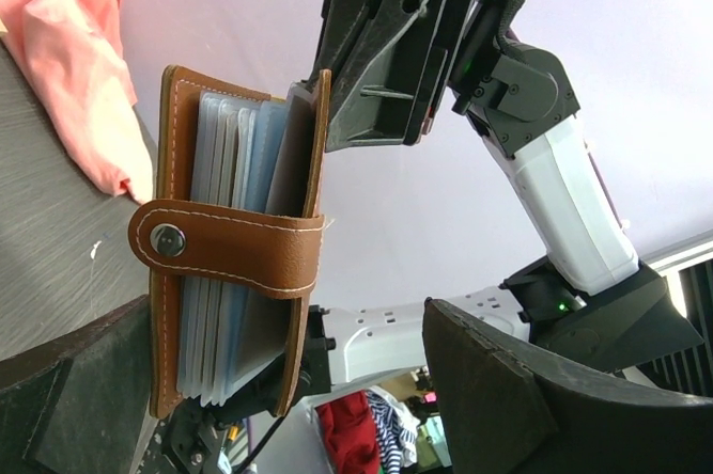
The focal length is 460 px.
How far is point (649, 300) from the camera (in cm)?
41.2
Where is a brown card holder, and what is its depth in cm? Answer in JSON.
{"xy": [253, 250], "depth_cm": 10.6}
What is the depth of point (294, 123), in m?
0.11
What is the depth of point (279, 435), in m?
0.65
